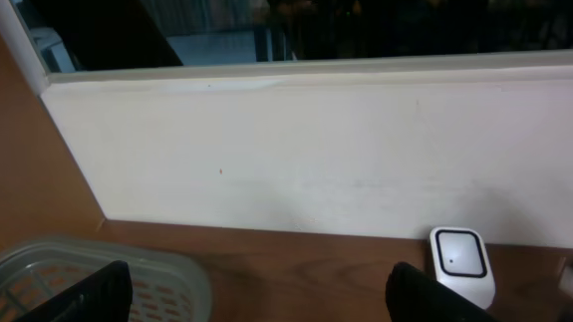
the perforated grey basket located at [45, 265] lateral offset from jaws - 277 millimetres to the left
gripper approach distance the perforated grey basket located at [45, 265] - 248 millimetres
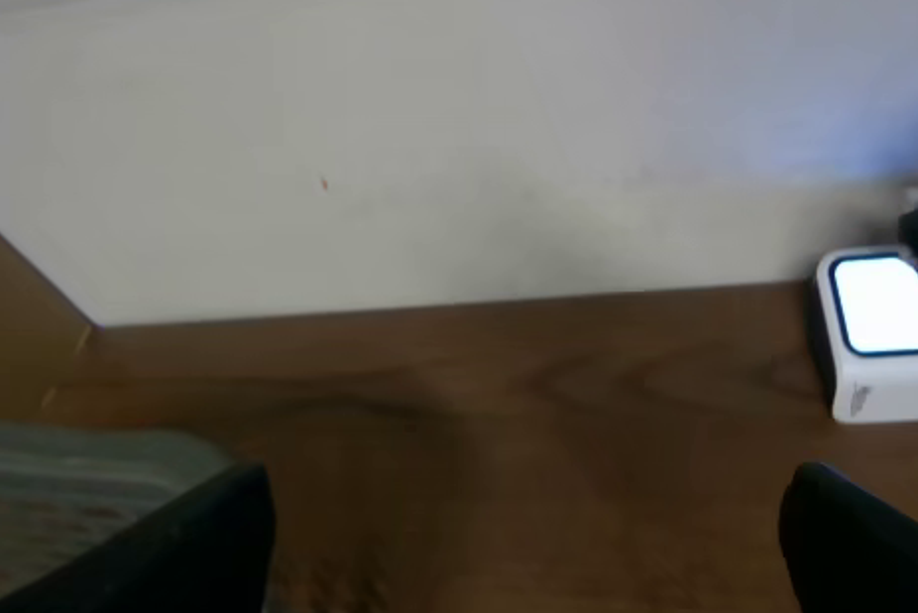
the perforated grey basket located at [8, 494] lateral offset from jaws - 245 millimetres to the left
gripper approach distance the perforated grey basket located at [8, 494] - 154 millimetres
